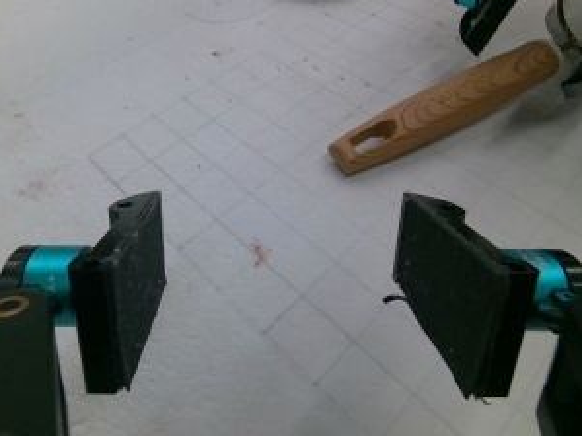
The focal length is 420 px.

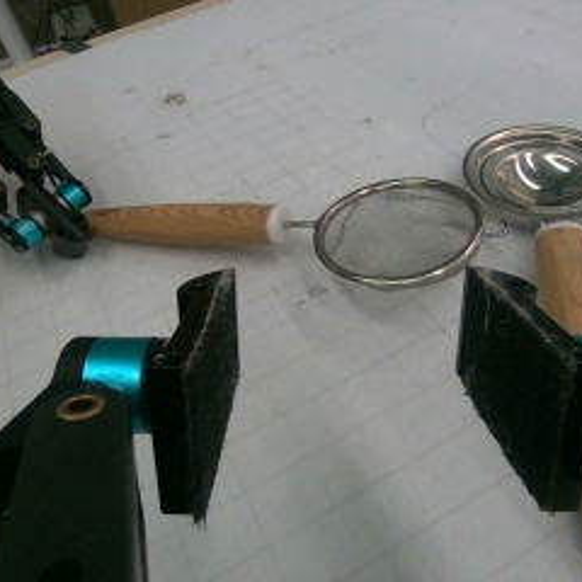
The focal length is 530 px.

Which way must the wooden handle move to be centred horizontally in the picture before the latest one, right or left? left
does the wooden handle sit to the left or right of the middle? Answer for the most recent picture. left
